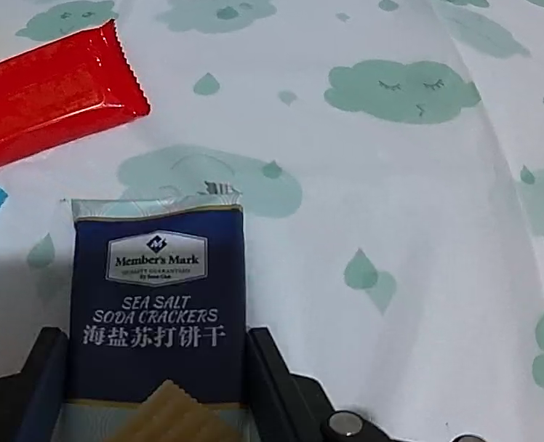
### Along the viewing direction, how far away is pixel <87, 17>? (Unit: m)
0.228 m

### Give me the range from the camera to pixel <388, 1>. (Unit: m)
0.232 m

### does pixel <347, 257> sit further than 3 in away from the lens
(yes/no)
yes

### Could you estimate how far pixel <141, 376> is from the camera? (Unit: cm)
10.4 cm

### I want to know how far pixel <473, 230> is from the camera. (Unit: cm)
15.3 cm

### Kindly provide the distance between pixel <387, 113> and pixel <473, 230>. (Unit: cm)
6.2 cm

